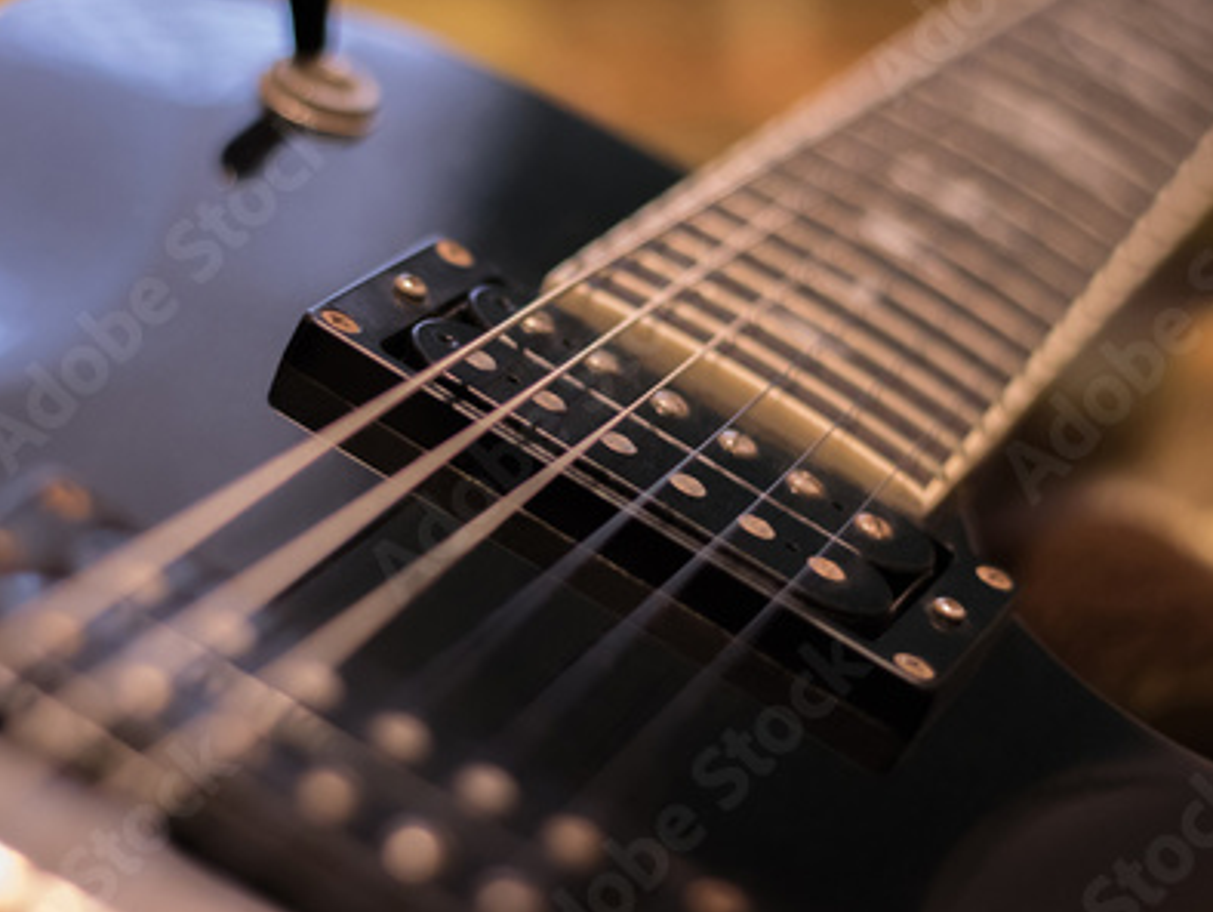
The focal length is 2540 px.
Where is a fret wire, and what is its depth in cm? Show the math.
Location: (780, 362)
Edges: (614, 281), (952, 448)
Size in the image = √((952 - 614)² + (448 - 281)²) = 377 px
Physical size ≈ 4.8 cm
Depth = focal length × physical size / size in the image = 2540 × 4.8 / 377 = 32.3 cm
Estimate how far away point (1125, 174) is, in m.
0.39
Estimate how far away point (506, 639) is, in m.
0.27
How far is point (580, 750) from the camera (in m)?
0.27
